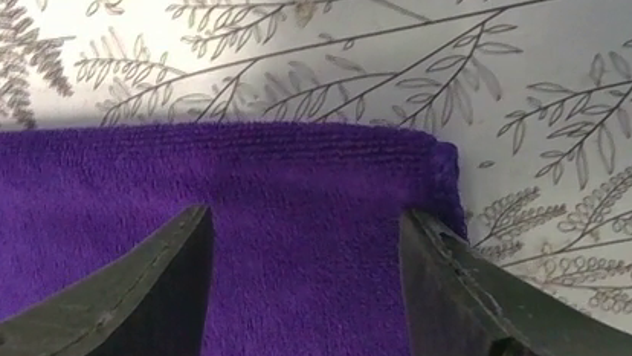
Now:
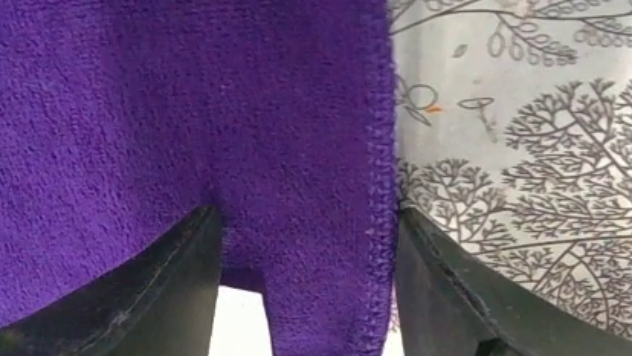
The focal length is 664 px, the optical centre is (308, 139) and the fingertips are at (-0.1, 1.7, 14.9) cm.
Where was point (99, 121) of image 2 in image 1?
[242, 340]
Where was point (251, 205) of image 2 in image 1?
out of view
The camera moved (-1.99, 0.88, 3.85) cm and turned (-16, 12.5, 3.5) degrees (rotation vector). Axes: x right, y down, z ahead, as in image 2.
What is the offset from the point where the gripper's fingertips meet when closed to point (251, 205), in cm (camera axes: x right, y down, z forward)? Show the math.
Match in image 1: out of view, so can't triangulate
Estimated depth: about 14.9 cm
Right of the camera = (x - centre x) * depth / focal length = (251 - 308) * 14.9 / 664 = -1.3 cm
Down from the camera = (y - centre y) * depth / focal length = (205 - 139) * 14.9 / 664 = 1.5 cm
From the fingertips = (right, down, depth) - fingertips = (-1.3, 1.5, 14.9) - (-0.1, 1.7, 14.9) = (-1.2, -0.2, 0.0) cm
Between the fingers? yes
